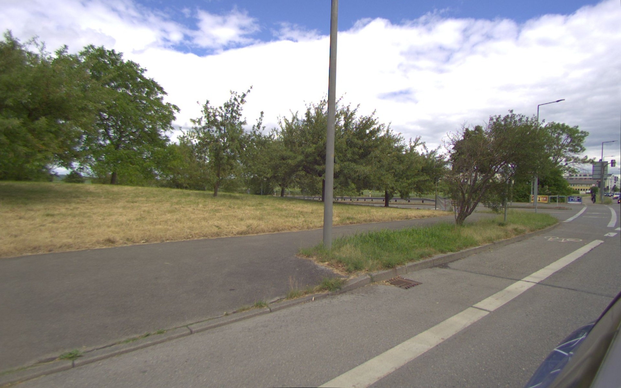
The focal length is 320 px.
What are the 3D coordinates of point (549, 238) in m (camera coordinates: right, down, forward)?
(7.81, 1.48, 10.30)

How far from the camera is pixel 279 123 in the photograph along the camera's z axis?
65.9ft

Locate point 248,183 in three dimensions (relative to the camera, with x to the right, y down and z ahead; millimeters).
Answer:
(-6034, -663, 33609)

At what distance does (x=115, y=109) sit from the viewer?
1951cm

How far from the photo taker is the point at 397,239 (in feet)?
24.2

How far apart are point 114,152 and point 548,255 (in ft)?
72.0

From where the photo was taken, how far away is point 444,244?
7.39 meters

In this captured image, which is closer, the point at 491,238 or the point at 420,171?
the point at 491,238

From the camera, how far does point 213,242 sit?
7631mm

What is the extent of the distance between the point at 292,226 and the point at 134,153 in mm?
16006

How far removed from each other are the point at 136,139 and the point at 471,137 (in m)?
20.7

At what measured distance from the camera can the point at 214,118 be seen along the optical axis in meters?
16.1

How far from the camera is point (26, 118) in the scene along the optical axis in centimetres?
927

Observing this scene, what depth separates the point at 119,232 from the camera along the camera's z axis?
24.6 feet

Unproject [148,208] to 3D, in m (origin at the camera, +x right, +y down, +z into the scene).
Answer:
(-5.11, 0.56, 10.41)

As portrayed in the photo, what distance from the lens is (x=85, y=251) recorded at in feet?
20.7

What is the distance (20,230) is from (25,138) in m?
3.29

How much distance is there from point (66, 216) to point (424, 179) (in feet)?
71.7

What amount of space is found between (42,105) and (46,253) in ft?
19.5

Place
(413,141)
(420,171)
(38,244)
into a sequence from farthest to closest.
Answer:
(413,141)
(420,171)
(38,244)

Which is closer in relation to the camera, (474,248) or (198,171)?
(474,248)

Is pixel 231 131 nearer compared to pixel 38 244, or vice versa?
pixel 38 244

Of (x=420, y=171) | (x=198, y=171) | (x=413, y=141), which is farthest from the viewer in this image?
(x=198, y=171)
